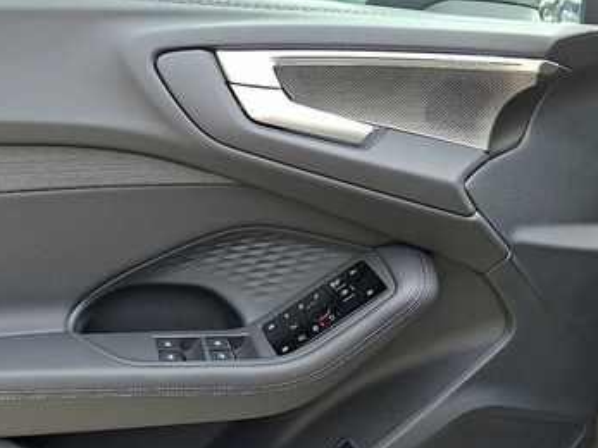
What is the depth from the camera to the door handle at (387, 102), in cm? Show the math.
Edges: (215, 55), (558, 70)
Actual size across the line of sight ~ 32.3 cm
Apparent size = sqrt((558 - 215)**2 + (70 - 55)**2) = 343 px
Focal length ~ 800 px
Depth = focal length * actual size / apparent size = 800 * 32.3 / 343 = 75.3 cm
